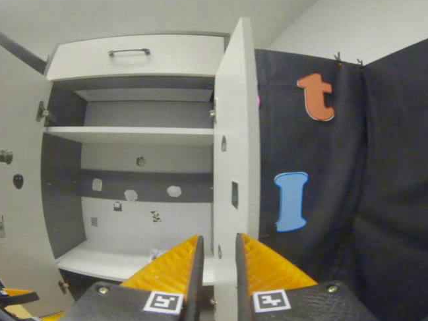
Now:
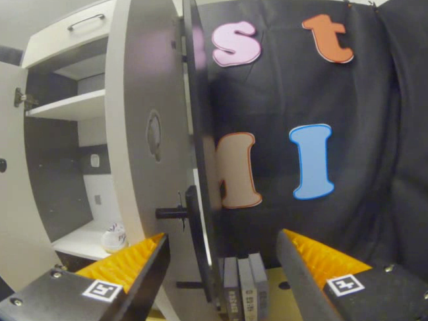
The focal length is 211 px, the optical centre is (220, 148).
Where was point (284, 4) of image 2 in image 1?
[286, 59]
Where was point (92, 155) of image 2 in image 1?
[94, 179]
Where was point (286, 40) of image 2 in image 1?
[282, 96]
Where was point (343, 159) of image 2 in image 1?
[315, 201]
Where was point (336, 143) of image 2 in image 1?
[310, 188]
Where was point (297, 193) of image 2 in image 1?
[277, 226]
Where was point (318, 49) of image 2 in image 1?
[306, 107]
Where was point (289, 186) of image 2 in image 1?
[271, 220]
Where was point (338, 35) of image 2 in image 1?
[325, 94]
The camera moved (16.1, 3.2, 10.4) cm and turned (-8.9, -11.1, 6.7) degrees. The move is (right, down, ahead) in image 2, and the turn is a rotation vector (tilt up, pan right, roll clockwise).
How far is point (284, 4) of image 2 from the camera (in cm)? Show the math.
Same point in image 1: (286, 59)
Lens distortion: too large to triangulate
Depth ≈ 74.9 cm
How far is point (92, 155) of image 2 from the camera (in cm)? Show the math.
Same point in image 1: (94, 179)
Lens distortion: too large to triangulate
Depth ≈ 69.6 cm
